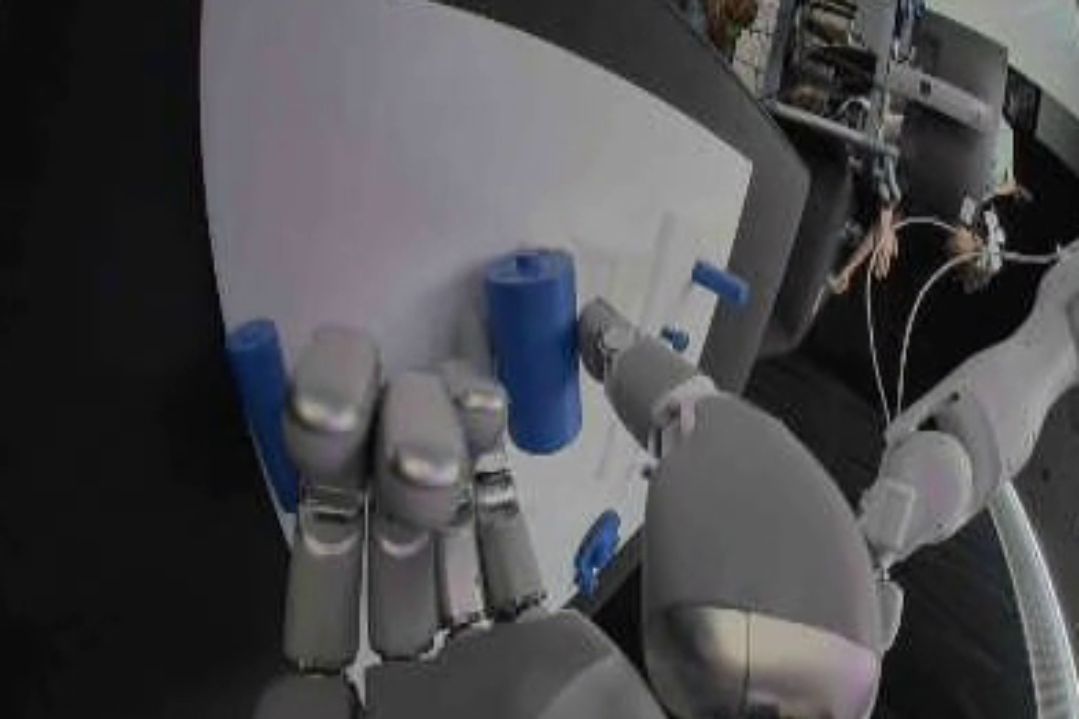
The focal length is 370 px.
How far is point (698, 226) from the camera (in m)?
0.242
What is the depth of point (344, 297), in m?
0.099
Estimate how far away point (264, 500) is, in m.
0.107
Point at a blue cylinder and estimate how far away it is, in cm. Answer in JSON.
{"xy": [531, 292], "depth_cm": 12.2}
